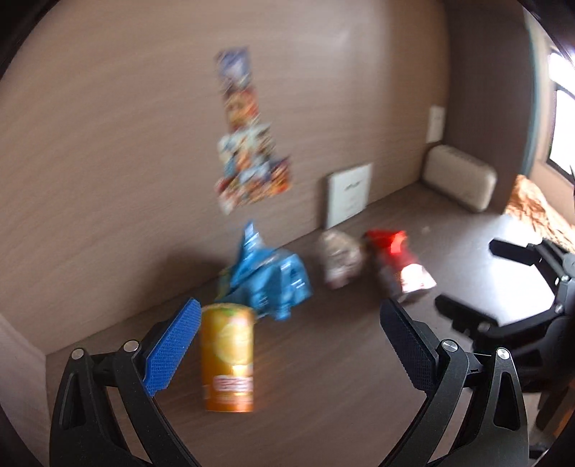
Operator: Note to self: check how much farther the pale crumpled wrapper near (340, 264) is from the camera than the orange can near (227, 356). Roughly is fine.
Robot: 8 cm
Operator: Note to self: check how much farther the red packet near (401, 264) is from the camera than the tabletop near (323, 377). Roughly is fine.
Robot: 4 cm
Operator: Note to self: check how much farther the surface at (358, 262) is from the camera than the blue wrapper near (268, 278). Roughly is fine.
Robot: 5 cm
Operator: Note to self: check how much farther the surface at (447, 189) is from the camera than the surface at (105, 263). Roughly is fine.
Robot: 21 cm
